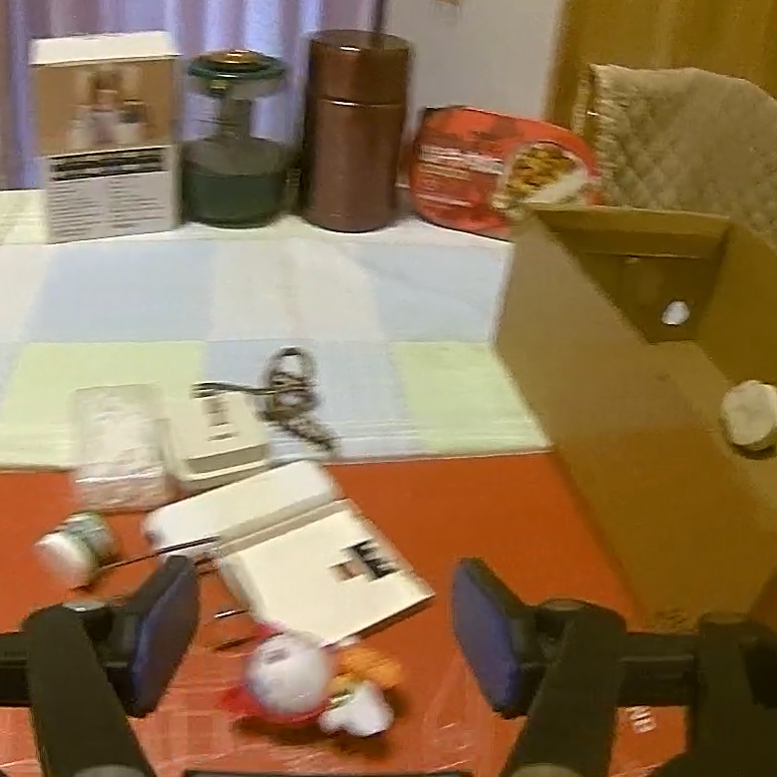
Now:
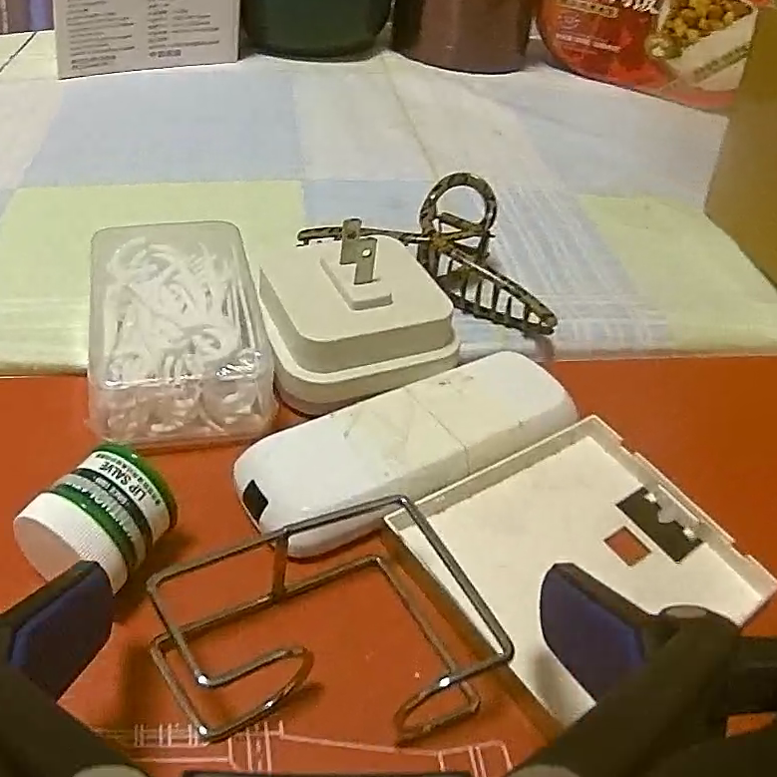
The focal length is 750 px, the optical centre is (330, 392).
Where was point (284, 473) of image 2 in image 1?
[167, 526]
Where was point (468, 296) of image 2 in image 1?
[292, 424]
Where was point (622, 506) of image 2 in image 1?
[347, 550]
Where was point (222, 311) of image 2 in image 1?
[146, 439]
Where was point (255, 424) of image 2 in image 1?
[161, 500]
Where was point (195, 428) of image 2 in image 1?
[130, 502]
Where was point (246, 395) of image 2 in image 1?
[157, 485]
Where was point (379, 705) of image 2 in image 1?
[203, 635]
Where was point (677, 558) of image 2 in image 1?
[377, 576]
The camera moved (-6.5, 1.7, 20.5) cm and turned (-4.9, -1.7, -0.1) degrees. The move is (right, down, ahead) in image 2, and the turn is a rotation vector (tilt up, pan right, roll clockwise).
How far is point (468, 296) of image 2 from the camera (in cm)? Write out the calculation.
Match in image 1: (292, 424)
Lens distortion: small
Without the rotation = (292, 424) rotated by (4.9, 1.7, 0.1) degrees = (314, 360)
Shift in x = 314 - 468 = -154 px
Pixels from centre = 314 - 330 = -16 px
Depth = (focal length * move right - pixels from centre * move ahead) / shift = (750 * (-6.5) - (-16) * 20.5) / (-154) = (-4875 - (-328)) / (-154) = -4547 / (-154) = 29.5 cm
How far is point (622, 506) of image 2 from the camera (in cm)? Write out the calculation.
Match in image 1: (347, 550)
Lens distortion: too large to triangulate
Depth: about 21.7 cm
